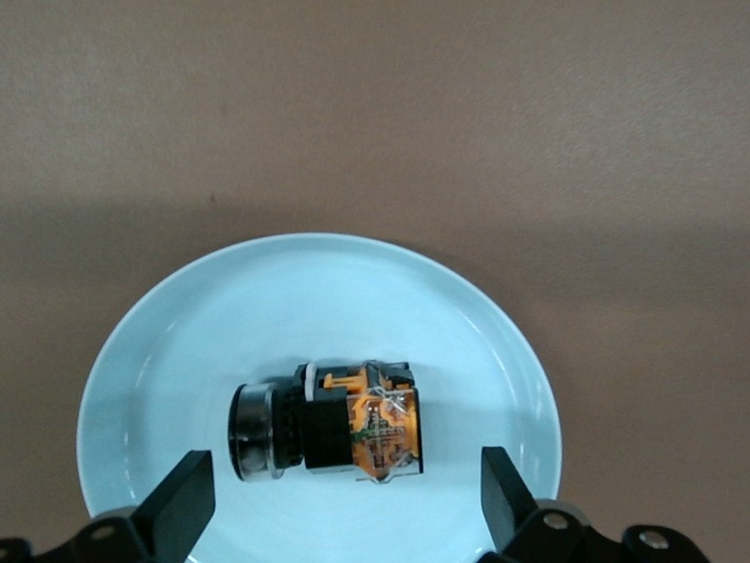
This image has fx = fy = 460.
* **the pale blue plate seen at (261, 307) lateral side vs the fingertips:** Left
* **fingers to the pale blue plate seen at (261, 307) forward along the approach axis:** 2 centimetres
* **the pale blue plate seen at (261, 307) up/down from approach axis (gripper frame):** Up: 5 centimetres
